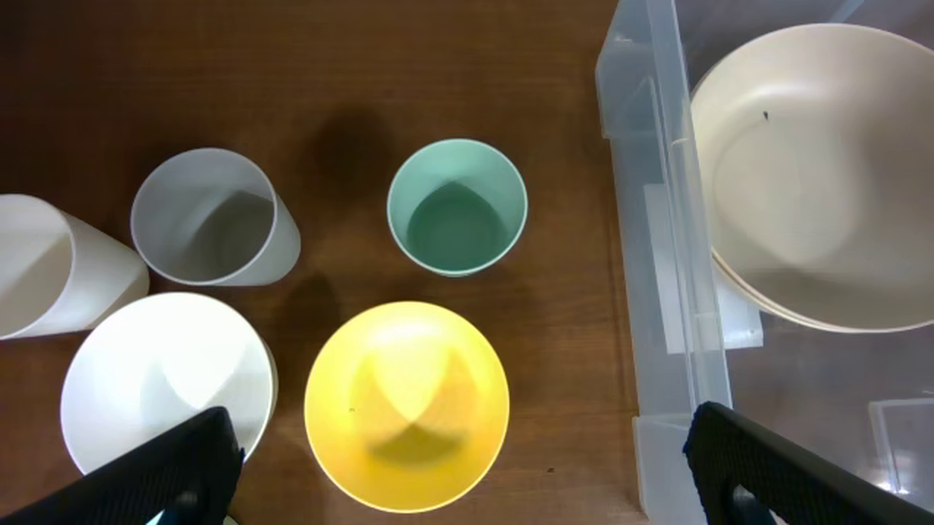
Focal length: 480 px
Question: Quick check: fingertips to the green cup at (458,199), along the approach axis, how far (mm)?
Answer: About 253 mm.

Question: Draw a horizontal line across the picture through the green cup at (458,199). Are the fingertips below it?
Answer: Yes.

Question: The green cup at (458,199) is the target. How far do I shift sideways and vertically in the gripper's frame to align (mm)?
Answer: Left by 6 mm / down by 35 mm.

